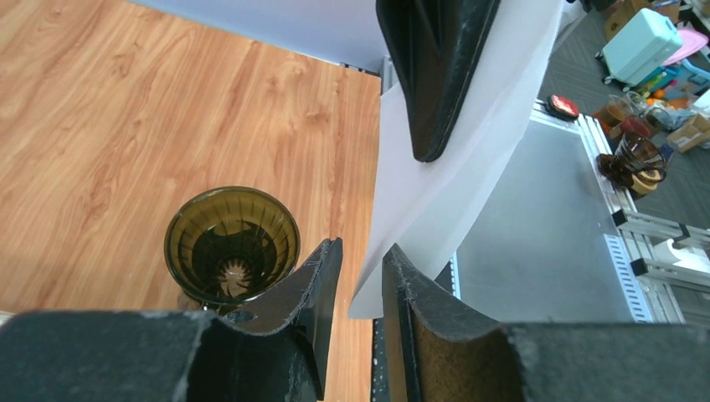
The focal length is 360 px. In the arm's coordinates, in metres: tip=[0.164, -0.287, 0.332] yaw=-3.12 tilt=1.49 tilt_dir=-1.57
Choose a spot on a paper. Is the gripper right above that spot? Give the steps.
Paper: pixel (432, 194)
Where the gripper would land: (282, 373)
Offset right in the image ≈ 0.019 m
Offset up in the image ≈ 0.009 m
Image right, in the arm's axes = (cos(yaw), sin(yaw)) = (cos(-3.12), sin(-3.12)) = (-1.000, -0.022)
Image up, in the arm's axes = (-sin(yaw), cos(yaw)) = (0.022, -1.000)
Move = offset right × image right + offset up × image up = 0.019 × (-1.000, -0.022) + 0.009 × (0.022, -1.000) = (-0.019, -0.009) m
Target = tip + move = (0.164, -0.287) + (-0.019, -0.009) = (0.145, -0.296) m
Length of the move = √((-0.019)² + (-0.009)²) = 0.021 m
Lined up (within 0.02 m)? 0.021 ≥ 0.02, so no
